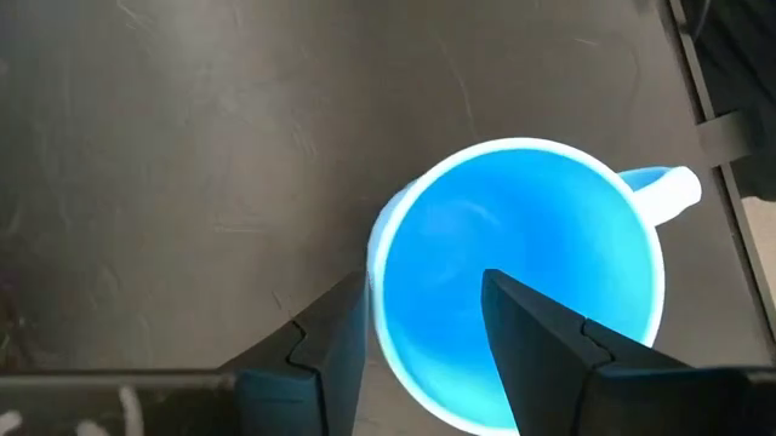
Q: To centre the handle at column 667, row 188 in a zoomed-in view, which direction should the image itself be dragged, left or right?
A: Left.
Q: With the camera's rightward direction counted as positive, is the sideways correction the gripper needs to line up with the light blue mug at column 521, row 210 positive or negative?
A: Positive.
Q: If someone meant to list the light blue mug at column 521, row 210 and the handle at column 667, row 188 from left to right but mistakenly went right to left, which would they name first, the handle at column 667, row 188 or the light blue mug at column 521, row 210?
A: The handle.
